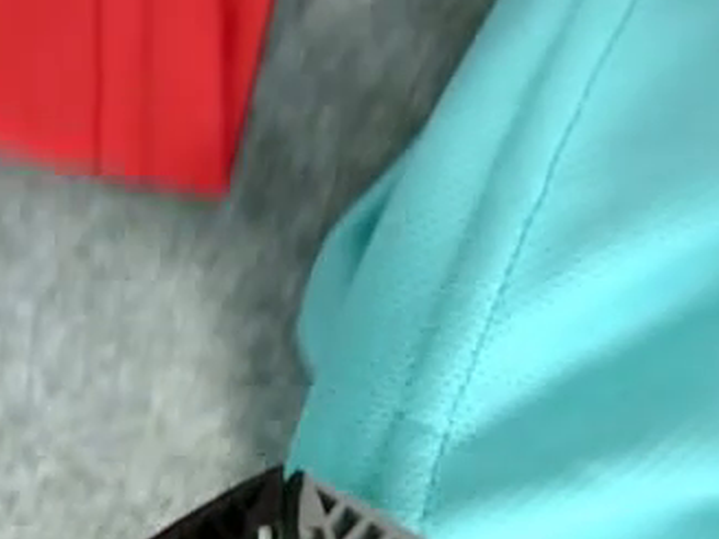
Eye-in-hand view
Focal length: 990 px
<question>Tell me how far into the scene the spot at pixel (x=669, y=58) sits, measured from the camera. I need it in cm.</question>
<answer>About 16.0 cm.</answer>
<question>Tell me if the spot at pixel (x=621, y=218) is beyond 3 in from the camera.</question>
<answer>Yes.</answer>
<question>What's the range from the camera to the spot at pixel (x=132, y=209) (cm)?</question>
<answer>About 15.5 cm.</answer>
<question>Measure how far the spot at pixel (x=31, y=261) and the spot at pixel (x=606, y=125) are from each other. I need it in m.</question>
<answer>About 0.091 m.</answer>
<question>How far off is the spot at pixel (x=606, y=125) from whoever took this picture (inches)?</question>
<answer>About 6.2 in.</answer>
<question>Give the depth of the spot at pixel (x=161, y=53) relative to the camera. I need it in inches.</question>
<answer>About 5.9 in.</answer>
